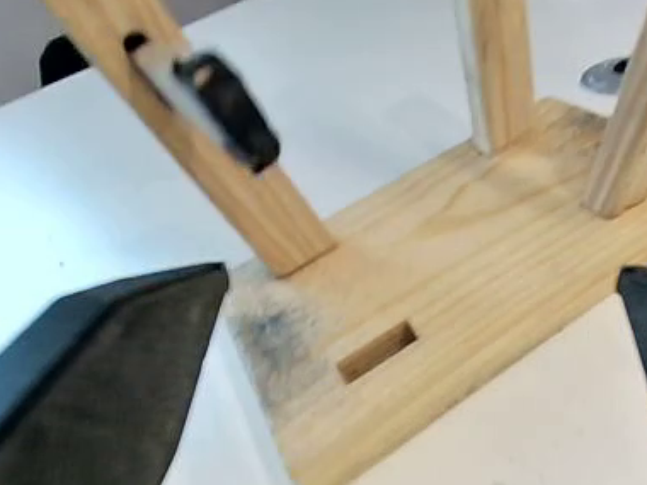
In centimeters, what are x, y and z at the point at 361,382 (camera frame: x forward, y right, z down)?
(20.2, 1.5, 5.5)

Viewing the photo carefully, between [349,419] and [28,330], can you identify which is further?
[349,419]

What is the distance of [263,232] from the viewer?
253 millimetres

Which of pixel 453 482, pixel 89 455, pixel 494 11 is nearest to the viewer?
pixel 89 455

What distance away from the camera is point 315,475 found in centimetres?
18.8

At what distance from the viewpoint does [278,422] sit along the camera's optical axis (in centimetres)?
20.3

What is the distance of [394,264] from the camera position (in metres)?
0.248

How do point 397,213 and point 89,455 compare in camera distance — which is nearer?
point 89,455

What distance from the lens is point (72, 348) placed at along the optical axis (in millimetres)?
66

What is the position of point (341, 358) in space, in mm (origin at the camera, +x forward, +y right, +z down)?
(215, 8, 48)

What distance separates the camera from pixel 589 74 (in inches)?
15.00

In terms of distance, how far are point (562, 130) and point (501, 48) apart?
6.3cm

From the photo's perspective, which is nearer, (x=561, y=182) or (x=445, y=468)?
(x=445, y=468)

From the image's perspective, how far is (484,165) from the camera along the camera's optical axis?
28.6cm

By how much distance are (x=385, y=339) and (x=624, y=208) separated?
0.402 feet

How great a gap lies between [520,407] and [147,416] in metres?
0.158

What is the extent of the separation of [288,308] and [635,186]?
0.167m

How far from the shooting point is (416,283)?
232 mm

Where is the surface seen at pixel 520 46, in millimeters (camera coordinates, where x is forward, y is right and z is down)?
(262, 103, -103)

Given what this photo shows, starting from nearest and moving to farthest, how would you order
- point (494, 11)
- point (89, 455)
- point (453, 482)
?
point (89, 455), point (453, 482), point (494, 11)

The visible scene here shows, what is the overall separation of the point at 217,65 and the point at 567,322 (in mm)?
168

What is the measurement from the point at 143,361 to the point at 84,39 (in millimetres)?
158

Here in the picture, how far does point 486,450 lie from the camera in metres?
0.186
